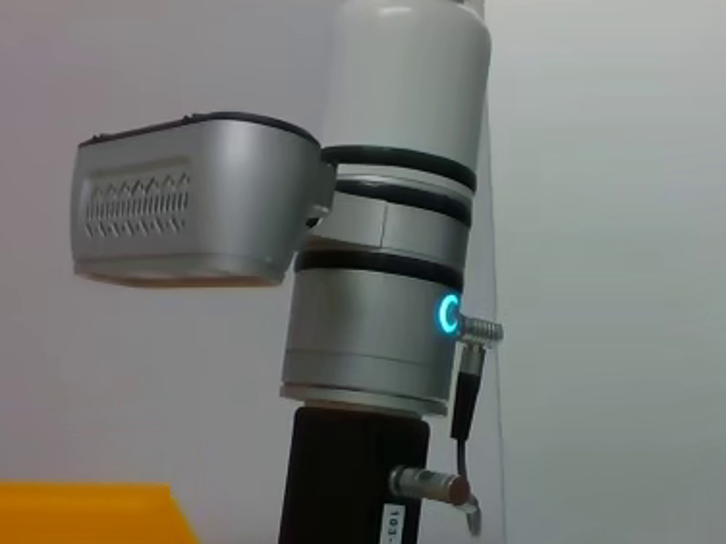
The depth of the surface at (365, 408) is 0.36 m.
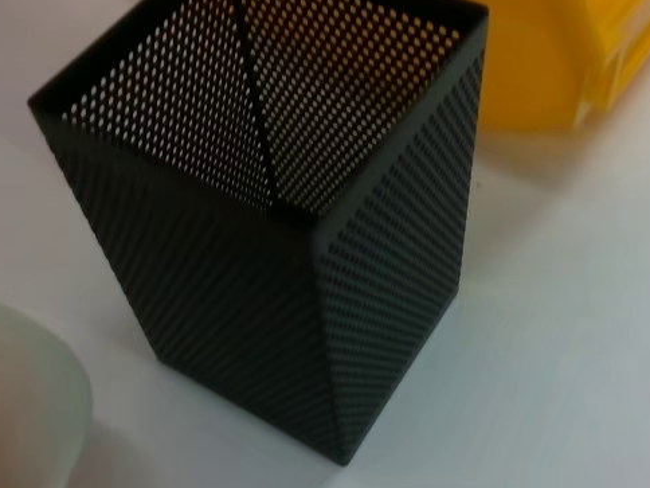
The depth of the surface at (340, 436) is 0.21 m.
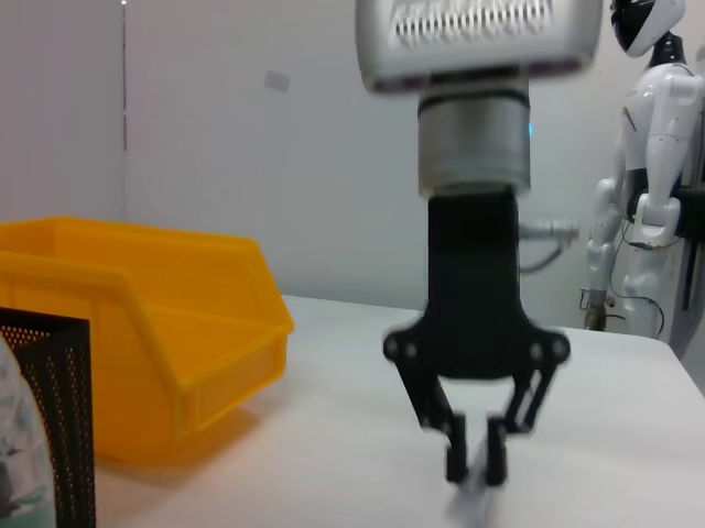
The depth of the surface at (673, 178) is 1.72 m.
